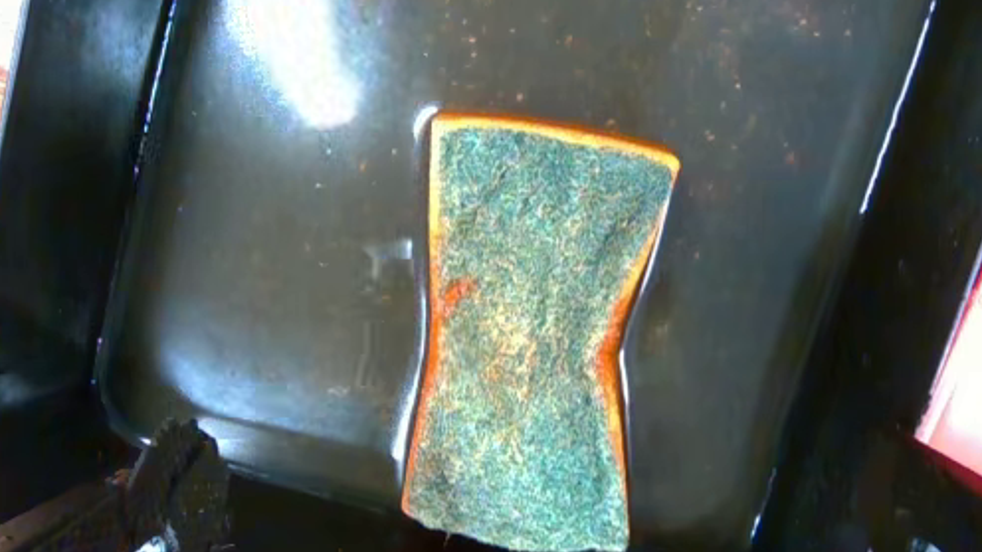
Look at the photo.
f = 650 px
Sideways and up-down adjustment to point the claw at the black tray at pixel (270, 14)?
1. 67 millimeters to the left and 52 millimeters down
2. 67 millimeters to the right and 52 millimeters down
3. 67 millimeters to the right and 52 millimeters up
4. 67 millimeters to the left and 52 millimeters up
4. 67 millimeters to the left and 52 millimeters up
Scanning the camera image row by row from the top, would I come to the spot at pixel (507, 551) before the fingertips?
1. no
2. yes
1. no
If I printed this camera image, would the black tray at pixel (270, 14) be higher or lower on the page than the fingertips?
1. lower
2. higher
2. higher
